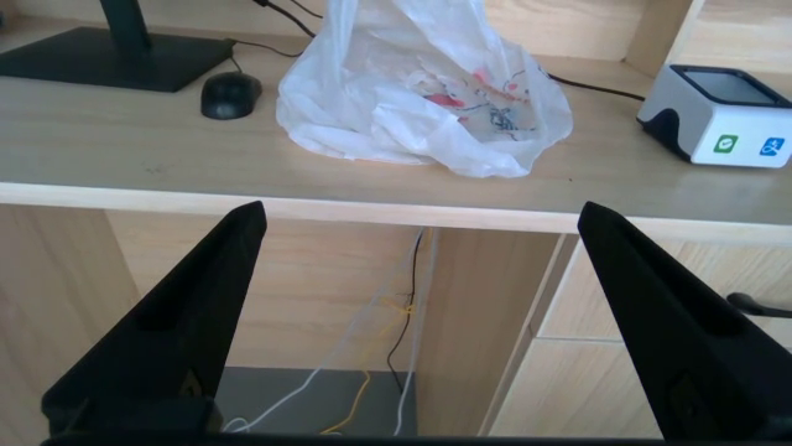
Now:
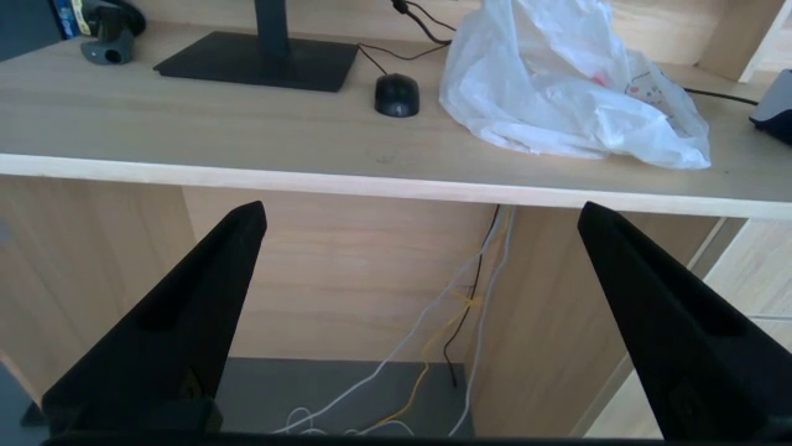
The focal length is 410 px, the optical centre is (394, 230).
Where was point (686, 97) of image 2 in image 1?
[560, 95]
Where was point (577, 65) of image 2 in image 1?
[457, 60]
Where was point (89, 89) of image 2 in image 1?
out of view
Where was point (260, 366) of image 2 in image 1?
hidden
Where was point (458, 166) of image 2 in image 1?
[243, 175]
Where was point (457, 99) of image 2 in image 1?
[287, 99]
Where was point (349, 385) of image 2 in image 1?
[290, 394]
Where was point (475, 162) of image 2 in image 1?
[267, 170]
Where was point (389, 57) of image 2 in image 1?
[266, 54]
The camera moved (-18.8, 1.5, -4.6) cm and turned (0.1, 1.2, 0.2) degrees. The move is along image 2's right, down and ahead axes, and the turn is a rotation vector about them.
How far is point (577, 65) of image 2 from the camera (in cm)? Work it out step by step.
In image 1: (457, 60)
Lens distortion: small
Corrected for the turn = (457, 60) rotated by (-0.1, -1.2, -0.2) degrees = (448, 61)
Disparity in x = 448 - 577 = -129 px
Pixels from centre = 448 - 394 = 54 px
Depth = (focal length · move right - pixels from centre · move ahead) / disparity = (410 · (-18.8) - 54 · (-4.6)) / (-129) = (-7708 - (-248.4)) / (-129) = -7459.6 / (-129) = 57.8 cm
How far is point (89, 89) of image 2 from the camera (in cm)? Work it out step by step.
In image 1: out of view, so can't triangulate
Depth by eye ≈ 44.7 cm
